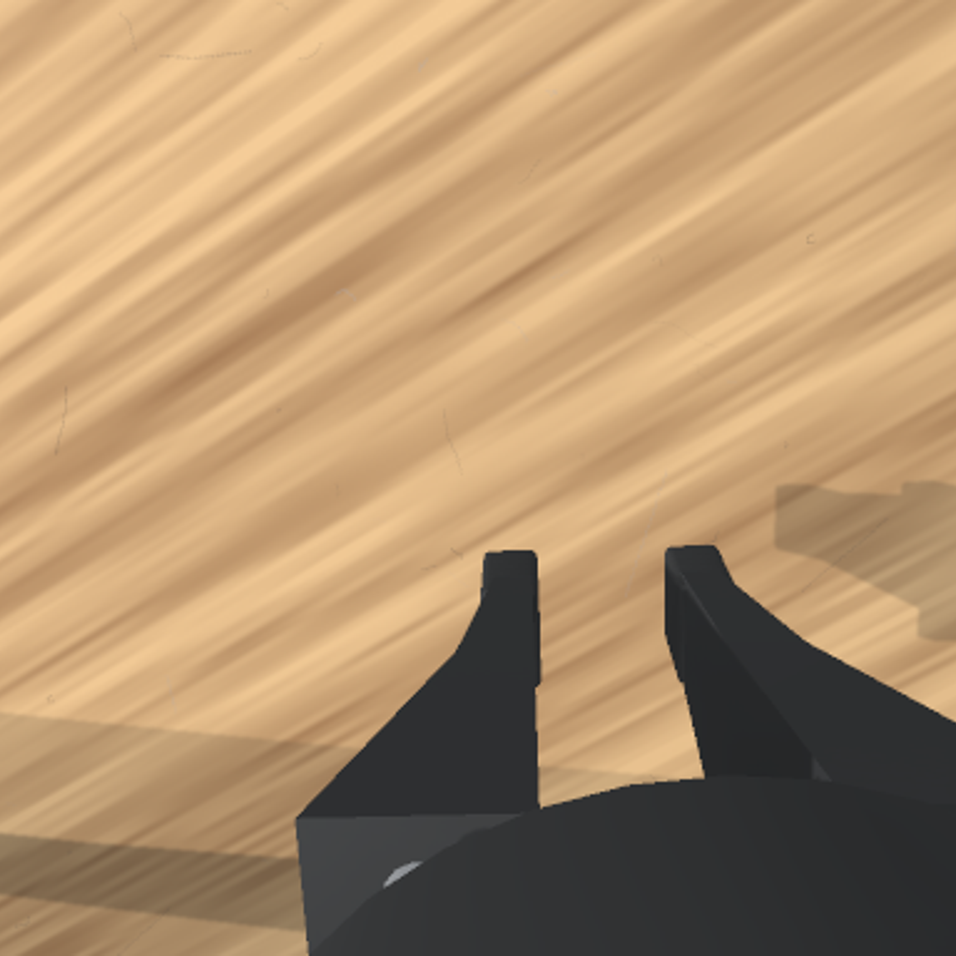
Q: Find the gripper-frame vertical offset from the pointing axis to point (700, 347).
A: 0.9 inches up
Q: Follow the gripper's pointing line: does it get within 0.59 inches of point (454, 434)? Yes or no?
A: no
Q: How far is it, along the gripper's heading, from the fingertips to point (700, 347)?
A: 3.0 inches
Q: Left or right: which way must the jaws travel to line up with point (700, 347)?
A: right
Q: How far past the fingertips, in the pointing direction, is point (454, 434)?
A: 3.1 inches
